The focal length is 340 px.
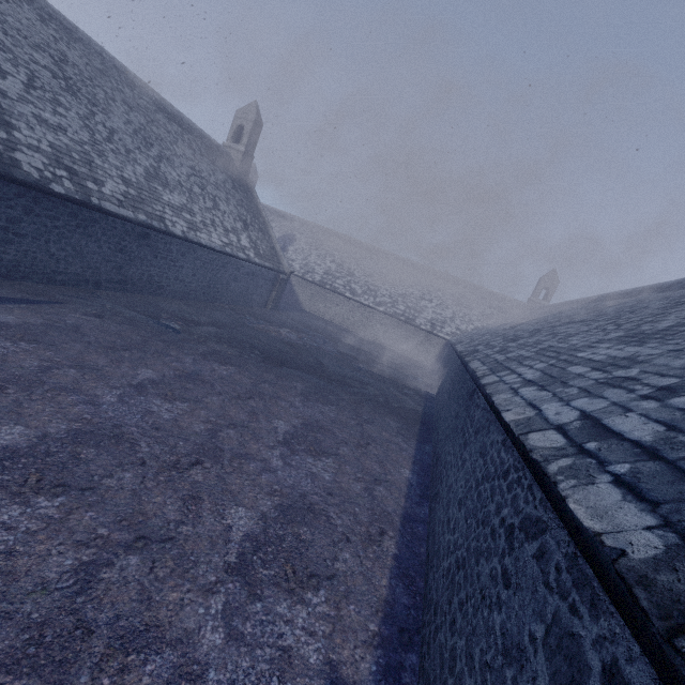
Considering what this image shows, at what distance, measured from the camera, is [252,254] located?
20922mm

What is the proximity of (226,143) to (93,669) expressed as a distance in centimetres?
2829

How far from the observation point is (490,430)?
5.30 m

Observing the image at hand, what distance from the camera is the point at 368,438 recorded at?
31.2 ft

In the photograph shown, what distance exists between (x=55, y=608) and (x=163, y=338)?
8.42 metres

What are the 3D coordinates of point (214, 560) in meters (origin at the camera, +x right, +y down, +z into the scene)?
(-1.53, 2.60, 4.09)

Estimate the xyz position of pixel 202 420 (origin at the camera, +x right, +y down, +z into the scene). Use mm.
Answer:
(-2845, 1581, 6977)

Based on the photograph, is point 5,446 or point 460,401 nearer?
point 5,446

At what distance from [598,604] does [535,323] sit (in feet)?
58.3

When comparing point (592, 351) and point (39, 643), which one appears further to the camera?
point (592, 351)

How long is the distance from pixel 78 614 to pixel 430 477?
7245 millimetres

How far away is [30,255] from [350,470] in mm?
11297

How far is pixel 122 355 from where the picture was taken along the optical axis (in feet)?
27.2

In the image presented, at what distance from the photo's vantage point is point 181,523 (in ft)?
14.4

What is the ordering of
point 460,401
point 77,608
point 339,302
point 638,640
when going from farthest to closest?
point 339,302 → point 460,401 → point 77,608 → point 638,640

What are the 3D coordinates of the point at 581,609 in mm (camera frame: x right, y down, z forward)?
(1347, 1504, 1929)

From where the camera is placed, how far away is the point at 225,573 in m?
3.99

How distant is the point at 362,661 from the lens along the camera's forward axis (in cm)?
365

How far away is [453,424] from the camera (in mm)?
8922

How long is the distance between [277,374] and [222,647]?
868 centimetres

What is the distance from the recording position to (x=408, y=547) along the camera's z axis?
18.9ft

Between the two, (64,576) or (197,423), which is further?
(197,423)

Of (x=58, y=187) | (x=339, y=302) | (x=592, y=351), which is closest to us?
(x=592, y=351)
